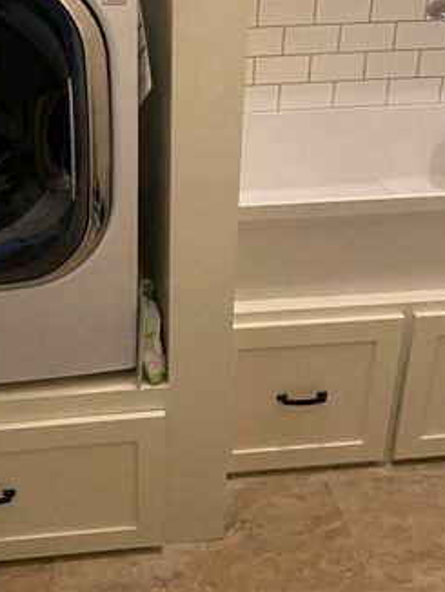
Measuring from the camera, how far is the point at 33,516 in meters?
1.86

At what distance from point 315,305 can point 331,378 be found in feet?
0.61

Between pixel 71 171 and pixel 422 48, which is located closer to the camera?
pixel 71 171

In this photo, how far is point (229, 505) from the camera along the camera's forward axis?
2.10 metres

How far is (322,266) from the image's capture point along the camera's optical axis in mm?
2018

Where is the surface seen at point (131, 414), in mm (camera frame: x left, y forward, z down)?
(181, 1785, 235)

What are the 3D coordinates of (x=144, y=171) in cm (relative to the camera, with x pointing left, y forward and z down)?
(17, 190, -27)

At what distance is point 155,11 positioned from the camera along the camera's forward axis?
1.62 meters

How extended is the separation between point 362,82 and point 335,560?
4.30 ft

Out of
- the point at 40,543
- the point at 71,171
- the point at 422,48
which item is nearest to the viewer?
the point at 71,171

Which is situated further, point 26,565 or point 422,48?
point 422,48

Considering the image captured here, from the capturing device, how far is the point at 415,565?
198 cm

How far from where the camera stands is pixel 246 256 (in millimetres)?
1962

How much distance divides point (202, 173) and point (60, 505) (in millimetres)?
756

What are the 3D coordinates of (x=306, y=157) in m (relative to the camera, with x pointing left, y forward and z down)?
(-0.24, 2.58, -0.40)

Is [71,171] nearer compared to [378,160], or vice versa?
[71,171]

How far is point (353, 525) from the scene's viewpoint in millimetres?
2065

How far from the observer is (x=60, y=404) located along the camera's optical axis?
68.7 inches

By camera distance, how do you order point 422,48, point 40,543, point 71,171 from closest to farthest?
point 71,171 < point 40,543 < point 422,48

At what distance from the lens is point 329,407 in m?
2.11

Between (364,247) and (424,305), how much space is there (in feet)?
0.62

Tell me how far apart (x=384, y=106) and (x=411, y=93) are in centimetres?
9

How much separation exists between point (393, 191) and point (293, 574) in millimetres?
1146
